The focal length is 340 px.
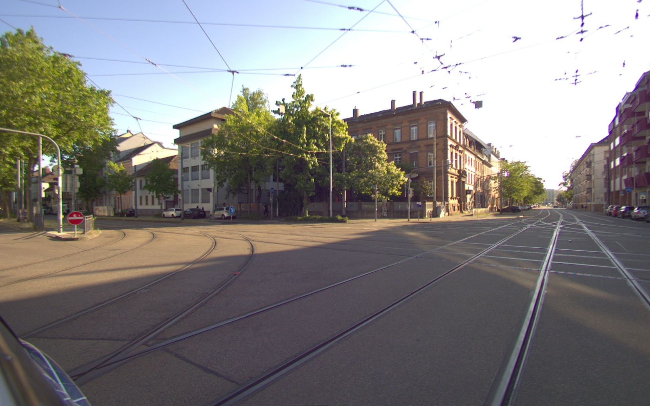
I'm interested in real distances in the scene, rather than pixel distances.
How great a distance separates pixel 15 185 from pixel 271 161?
86.0 ft

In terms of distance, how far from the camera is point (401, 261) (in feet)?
30.6

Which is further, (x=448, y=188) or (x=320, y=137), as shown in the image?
(x=448, y=188)

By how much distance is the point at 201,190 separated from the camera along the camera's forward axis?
54.1m

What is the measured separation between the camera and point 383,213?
37295 mm

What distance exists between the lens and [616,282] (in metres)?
6.50

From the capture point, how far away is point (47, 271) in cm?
844

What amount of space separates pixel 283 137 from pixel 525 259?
25.4m

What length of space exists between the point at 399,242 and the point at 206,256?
763 centimetres

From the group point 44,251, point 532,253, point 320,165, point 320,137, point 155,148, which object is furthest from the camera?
point 155,148

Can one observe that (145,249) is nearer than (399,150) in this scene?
Yes

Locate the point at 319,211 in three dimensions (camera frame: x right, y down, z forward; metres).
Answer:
(-0.10, 1.09, 38.06)

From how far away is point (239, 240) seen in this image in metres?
16.5

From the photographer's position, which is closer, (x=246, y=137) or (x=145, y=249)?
(x=145, y=249)

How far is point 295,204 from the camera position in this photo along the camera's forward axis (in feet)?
129

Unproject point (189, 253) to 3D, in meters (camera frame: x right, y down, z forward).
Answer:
(-4.42, 1.70, 11.40)

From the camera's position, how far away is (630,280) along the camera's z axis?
21.4 feet

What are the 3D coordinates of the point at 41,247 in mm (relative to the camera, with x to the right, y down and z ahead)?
(-11270, 1782, 13664)

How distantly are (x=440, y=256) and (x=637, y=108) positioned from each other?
42.4 meters

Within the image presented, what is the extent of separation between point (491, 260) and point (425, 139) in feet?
141

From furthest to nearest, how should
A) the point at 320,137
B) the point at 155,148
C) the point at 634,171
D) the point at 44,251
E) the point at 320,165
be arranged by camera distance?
the point at 155,148 → the point at 634,171 → the point at 320,165 → the point at 320,137 → the point at 44,251

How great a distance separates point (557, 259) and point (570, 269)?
1.59m

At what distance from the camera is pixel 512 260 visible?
9077mm
